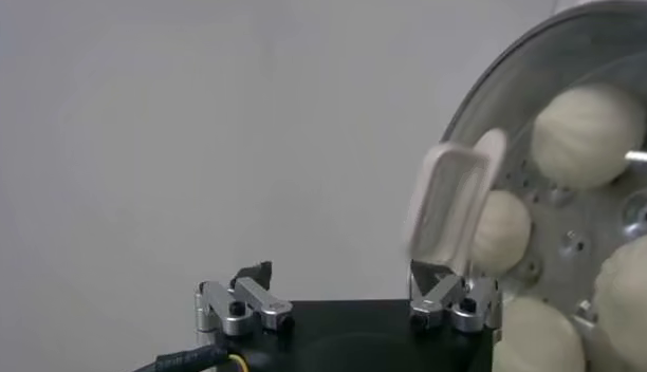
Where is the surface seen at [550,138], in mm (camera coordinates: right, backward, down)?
(167, -253, -35)

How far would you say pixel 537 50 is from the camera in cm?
27.8

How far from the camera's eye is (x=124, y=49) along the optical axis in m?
0.560

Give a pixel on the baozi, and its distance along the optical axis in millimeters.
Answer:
(587, 137), 235 millimeters

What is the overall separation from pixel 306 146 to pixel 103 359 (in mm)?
540

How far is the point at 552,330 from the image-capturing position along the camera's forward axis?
0.796 feet

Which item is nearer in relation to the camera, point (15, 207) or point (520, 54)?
point (520, 54)

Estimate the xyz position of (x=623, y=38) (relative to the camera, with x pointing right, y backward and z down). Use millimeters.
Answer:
(201, -231, -99)

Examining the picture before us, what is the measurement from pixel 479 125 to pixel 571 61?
94mm

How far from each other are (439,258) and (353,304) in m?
0.114

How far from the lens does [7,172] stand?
0.574 m

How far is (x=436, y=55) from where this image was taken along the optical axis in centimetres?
58.7

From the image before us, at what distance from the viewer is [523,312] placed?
0.261 meters

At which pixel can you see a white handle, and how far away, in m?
(453, 200), 0.250 m

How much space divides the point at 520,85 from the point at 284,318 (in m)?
0.293

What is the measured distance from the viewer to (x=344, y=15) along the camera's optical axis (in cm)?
56.8

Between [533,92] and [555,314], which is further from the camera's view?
[533,92]

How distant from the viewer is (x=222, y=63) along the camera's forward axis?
571 mm

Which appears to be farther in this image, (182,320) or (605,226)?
(182,320)
